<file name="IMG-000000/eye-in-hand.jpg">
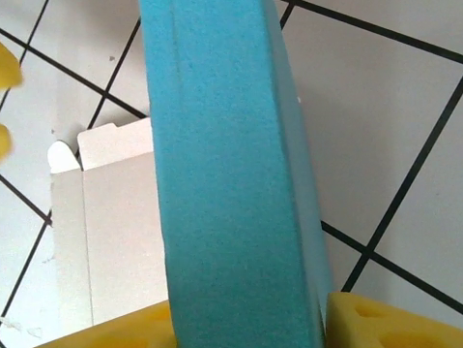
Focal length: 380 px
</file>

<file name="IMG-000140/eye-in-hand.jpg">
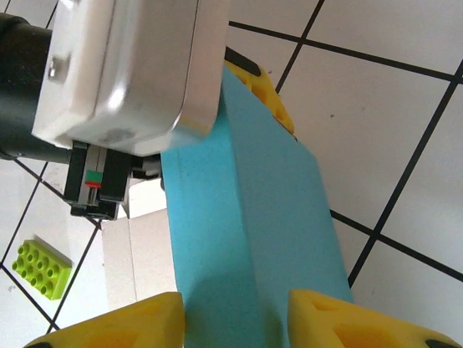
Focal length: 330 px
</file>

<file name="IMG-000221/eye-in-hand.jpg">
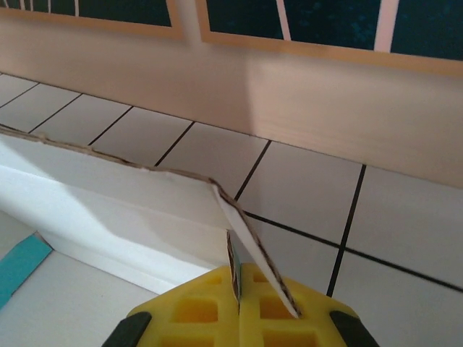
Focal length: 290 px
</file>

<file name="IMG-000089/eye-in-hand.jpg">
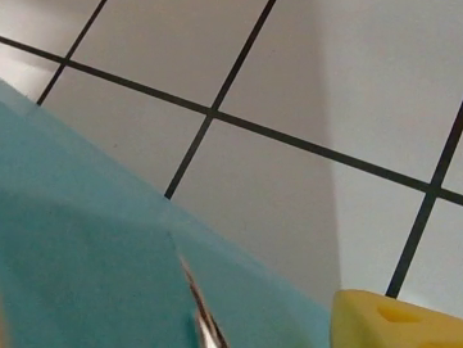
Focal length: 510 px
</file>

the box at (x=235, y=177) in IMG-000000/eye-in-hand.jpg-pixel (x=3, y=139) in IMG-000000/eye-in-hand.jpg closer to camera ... the box at (x=235, y=177) in IMG-000000/eye-in-hand.jpg
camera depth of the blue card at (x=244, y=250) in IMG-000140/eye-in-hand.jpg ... 8.4 centimetres
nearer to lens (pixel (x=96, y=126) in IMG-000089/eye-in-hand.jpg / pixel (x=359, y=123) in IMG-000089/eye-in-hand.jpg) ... pixel (x=359, y=123) in IMG-000089/eye-in-hand.jpg
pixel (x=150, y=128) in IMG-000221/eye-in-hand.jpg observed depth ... 35.2 centimetres
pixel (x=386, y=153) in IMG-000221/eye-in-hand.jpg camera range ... 26.1 centimetres
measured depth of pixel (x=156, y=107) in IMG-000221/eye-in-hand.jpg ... 36.8 centimetres
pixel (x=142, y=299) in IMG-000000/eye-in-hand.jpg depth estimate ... 23.8 centimetres
